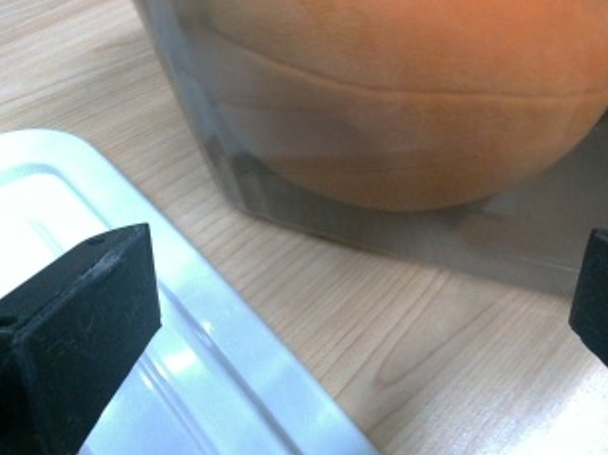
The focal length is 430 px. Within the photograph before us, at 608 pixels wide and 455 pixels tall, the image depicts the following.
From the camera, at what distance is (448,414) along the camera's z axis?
0.137m

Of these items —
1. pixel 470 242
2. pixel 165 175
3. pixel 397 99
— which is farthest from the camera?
pixel 165 175

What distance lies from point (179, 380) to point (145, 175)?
0.306 feet

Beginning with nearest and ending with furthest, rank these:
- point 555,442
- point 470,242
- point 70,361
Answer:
point 70,361
point 555,442
point 470,242

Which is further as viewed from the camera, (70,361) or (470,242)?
(470,242)

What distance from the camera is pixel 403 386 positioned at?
0.467ft

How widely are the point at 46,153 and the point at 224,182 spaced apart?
80 millimetres

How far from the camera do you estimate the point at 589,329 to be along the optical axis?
0.080 meters

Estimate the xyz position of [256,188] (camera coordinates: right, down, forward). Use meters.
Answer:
(-0.018, -0.015, 0.163)

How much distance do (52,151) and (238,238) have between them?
89mm

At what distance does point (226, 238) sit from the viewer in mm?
175

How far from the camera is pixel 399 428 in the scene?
13.6 centimetres

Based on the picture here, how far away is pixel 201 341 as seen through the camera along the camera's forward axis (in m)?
0.149

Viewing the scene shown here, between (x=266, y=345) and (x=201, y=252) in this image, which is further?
(x=201, y=252)

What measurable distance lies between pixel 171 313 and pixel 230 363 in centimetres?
3.1

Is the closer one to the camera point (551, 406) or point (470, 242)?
point (551, 406)

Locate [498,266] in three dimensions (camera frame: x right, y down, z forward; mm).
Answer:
(76, 15, 166)

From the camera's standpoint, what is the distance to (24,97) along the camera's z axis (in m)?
0.220

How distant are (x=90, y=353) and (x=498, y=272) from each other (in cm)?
14.5

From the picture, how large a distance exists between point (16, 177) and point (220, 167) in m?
0.094

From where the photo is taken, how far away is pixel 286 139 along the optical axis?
13.3 centimetres

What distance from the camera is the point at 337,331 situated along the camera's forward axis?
15.3cm

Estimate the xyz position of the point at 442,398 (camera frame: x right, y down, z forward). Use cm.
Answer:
(4.6, 5.7, 14.0)
